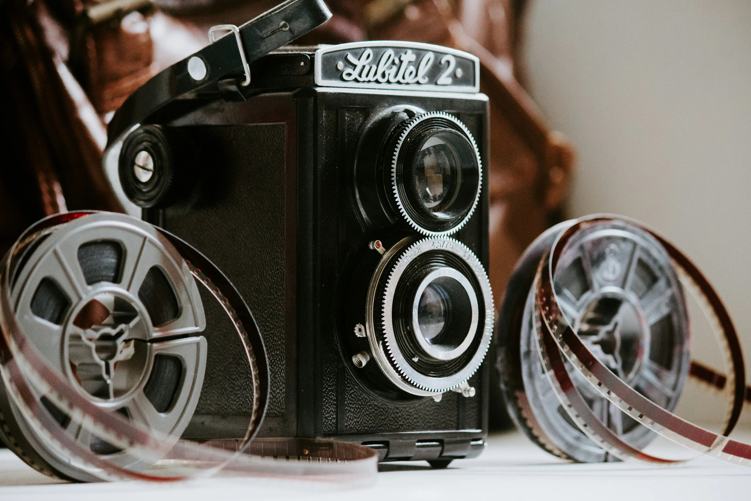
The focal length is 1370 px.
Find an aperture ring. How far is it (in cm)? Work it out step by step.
Location: (390, 328)
Opposite edges: (423, 393), (445, 238)
Span in pixels = sqrt((445 - 423)^2 + (393 - 238)^2) = 157 px
Real span ≈ 4.4 cm
Distance = focal length * real span / span in pixels = 1370 * 4.4 / 157 = 38.4 cm
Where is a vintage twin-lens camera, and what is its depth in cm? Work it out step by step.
Location: (335, 236)
Opposite edges: (236, 35), (434, 464)
Span in pixels = sqrt((434 - 236)^2 + (464 - 35)^2) = 472 px
Real span ≈ 13.3 cm
Distance = focal length * real span / span in pixels = 1370 * 13.3 / 472 = 38.6 cm
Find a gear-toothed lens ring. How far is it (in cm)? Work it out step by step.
Location: (406, 303)
Opposite edges: (425, 394), (434, 237)
Span in pixels = sqrt((434 - 425)^2 + (394 - 237)^2) = 157 px
Real span ≈ 4.4 cm
Distance = focal length * real span / span in pixels = 1370 * 4.4 / 157 = 38.4 cm
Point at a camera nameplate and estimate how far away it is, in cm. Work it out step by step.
Location: (396, 66)
Opposite edges: (315, 63), (479, 71)
Span in pixels = sqrt((479 - 315)^2 + (71 - 63)^2) = 164 px
Real span ≈ 4.7 cm
Distance = focal length * real span / span in pixels = 1370 * 4.7 / 164 = 39.3 cm
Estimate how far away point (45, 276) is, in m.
0.342
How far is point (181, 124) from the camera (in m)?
0.407
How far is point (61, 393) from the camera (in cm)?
33.7
